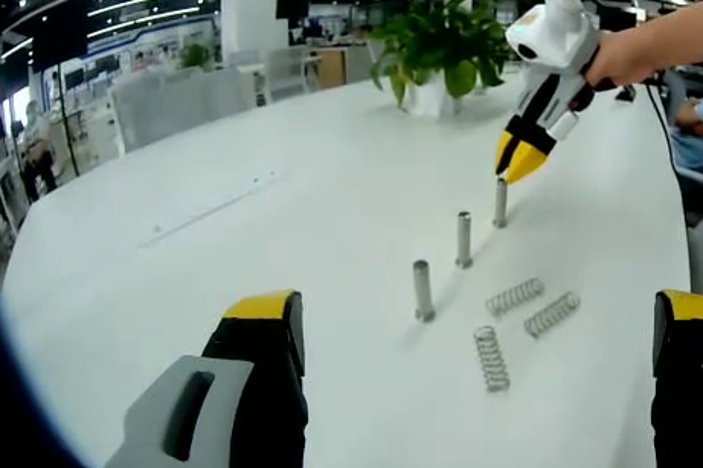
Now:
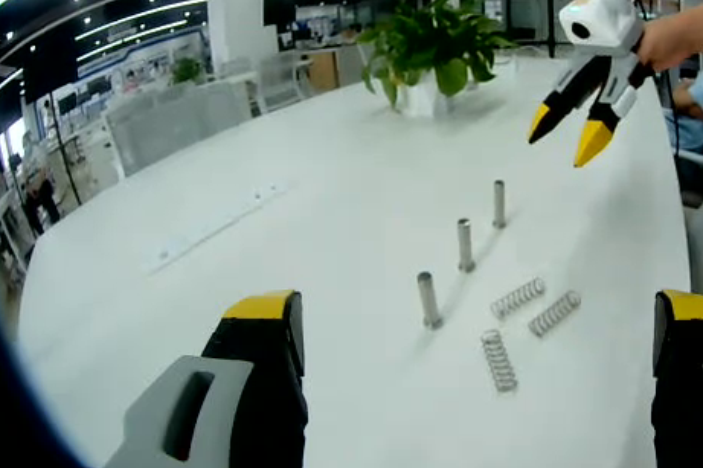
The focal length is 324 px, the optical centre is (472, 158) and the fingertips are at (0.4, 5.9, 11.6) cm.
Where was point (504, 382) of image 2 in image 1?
[496, 381]
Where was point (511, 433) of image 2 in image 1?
[501, 434]
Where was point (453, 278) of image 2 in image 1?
[449, 273]
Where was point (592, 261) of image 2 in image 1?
[591, 264]
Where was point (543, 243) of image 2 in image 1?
[542, 244]
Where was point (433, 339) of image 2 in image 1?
[425, 332]
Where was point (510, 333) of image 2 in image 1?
[504, 331]
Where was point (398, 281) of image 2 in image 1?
[393, 272]
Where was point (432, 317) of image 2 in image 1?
[425, 309]
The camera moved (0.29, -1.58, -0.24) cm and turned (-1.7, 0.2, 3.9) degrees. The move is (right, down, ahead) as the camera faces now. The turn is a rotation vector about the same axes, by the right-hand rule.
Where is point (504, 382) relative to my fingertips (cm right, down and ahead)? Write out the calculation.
Match in image 1: (496, 381)
Lens distortion: too large to triangulate
Depth ~ 19.4 cm
Right of the camera ~ 2.3 cm
Down from the camera ~ 16.4 cm
Offset = (right, down, depth) - fingertips = (2.3, 16.4, 19.4) - (0.4, 5.9, 11.6) = (1.9, 10.5, 7.8) cm
Would the fingertips close on that exact spot? no
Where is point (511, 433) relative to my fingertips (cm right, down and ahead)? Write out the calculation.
Match in image 1: (501, 434)
Lens distortion: too large to triangulate
Depth ~ 15.5 cm
Right of the camera ~ 2.6 cm
Down from the camera ~ 18.3 cm
Offset = (right, down, depth) - fingertips = (2.6, 18.3, 15.5) - (0.4, 5.9, 11.6) = (2.2, 12.4, 3.9) cm
Would the fingertips close on that exact spot? no
